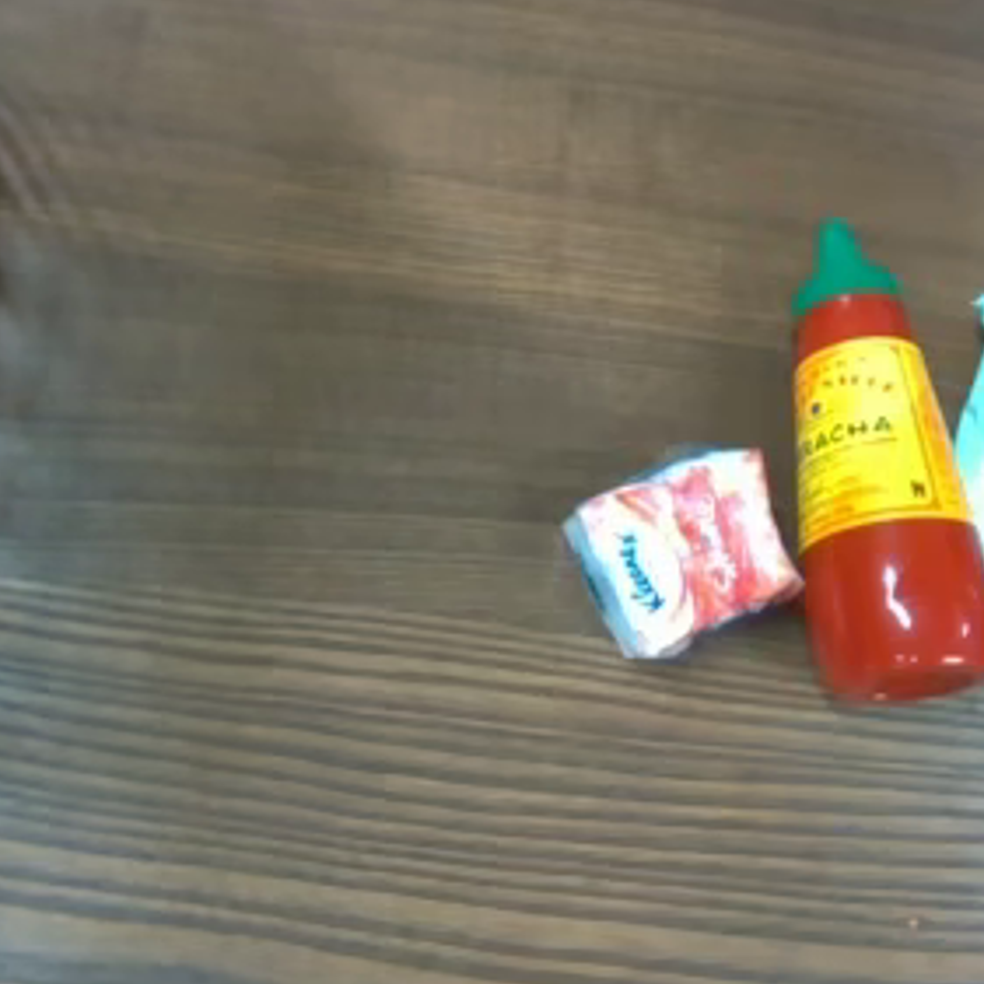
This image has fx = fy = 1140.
1. Of the two sideways gaps around the bottle located at (891,544), is the gap to the left border the larger one?
yes
2. Suppose the image is mirrored so that its top and bottom trade places. Is the bottle located at (891,544) then on the left or right side?
right
